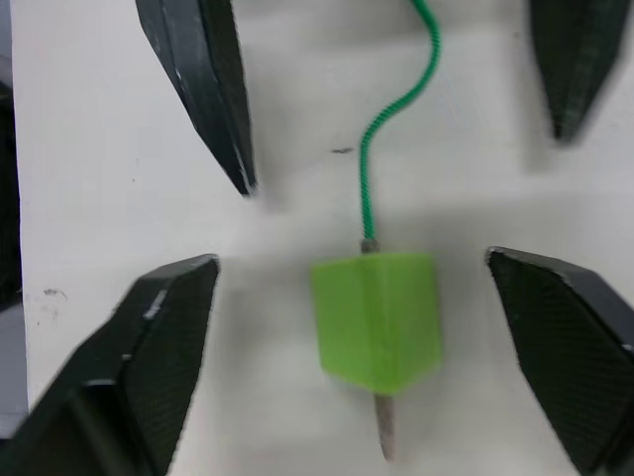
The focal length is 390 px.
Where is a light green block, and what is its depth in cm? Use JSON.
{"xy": [374, 299], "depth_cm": 8.5}
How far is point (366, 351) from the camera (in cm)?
8.5
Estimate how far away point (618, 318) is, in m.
0.062
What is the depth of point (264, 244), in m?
0.108
